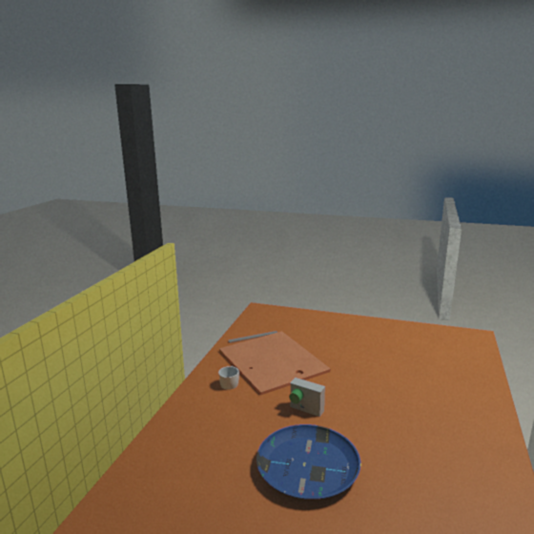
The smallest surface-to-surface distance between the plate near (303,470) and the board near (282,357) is 5.1 inches.
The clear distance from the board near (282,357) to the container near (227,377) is 0.7 inches.
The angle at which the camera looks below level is 19°.
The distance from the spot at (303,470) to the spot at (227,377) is 10.5 inches.
